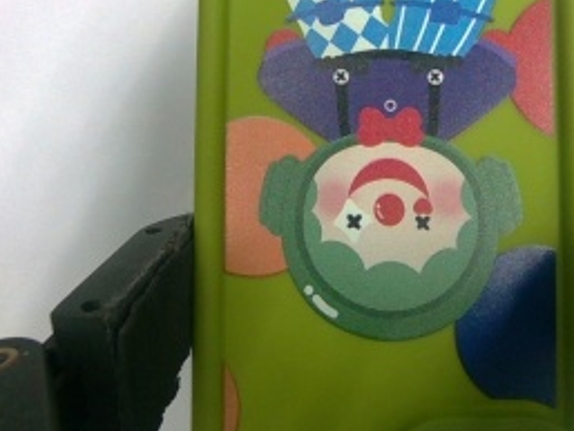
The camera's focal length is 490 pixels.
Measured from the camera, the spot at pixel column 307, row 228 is 3 inches away.
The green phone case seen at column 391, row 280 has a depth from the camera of 3 inches.
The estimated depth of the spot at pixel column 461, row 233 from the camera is 3 inches.
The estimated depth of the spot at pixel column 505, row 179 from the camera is 3 inches.
